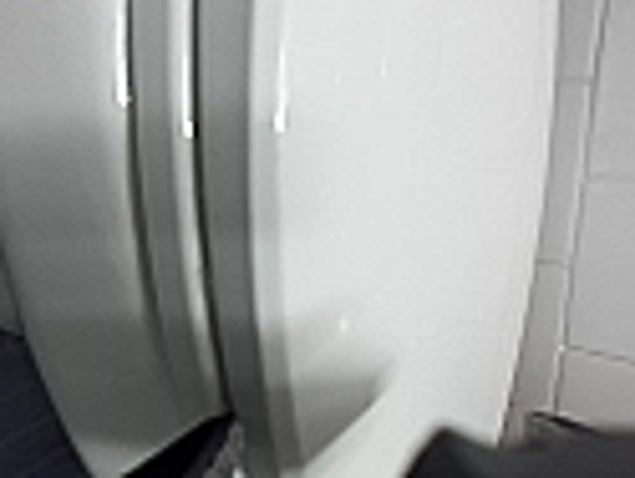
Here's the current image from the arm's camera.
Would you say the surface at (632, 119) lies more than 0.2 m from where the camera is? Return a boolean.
true
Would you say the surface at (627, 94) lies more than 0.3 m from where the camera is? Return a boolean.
true
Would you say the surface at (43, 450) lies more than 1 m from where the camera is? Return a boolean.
false
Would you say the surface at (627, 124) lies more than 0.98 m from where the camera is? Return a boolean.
false
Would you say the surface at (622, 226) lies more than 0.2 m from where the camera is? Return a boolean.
true
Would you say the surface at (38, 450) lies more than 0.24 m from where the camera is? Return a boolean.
true
